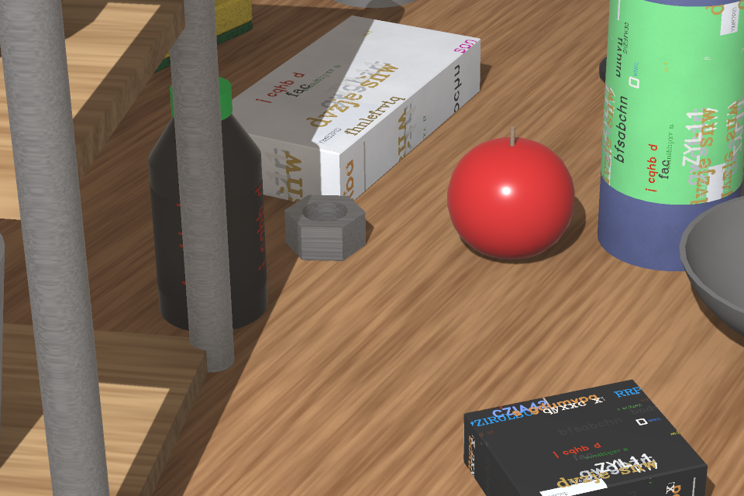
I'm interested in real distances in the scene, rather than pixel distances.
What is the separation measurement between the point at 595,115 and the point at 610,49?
0.205 m

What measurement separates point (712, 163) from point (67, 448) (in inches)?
16.27

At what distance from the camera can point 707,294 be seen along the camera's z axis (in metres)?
0.876

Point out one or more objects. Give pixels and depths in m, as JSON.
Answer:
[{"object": "box", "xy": [355, 105], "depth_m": 1.077}]

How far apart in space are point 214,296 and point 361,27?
0.363 metres

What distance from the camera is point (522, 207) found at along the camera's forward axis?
94.8 centimetres

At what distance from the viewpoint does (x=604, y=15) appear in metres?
1.302

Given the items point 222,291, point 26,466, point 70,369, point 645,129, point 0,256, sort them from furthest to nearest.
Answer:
point 645,129 → point 222,291 → point 26,466 → point 0,256 → point 70,369

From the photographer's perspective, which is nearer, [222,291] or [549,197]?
[222,291]

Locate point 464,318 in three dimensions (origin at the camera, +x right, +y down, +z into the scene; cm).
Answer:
(4.7, 3.6, 93.2)

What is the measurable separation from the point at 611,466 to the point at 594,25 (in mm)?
575

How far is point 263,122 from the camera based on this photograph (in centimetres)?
105.7

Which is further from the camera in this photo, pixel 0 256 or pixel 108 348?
pixel 108 348

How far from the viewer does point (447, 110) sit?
114.4 centimetres

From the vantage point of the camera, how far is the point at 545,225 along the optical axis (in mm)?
955

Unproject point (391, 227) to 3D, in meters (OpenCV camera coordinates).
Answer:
(0.011, -0.012, 1.021)

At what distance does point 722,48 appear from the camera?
91.5 centimetres

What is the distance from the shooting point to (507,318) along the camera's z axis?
0.932 m
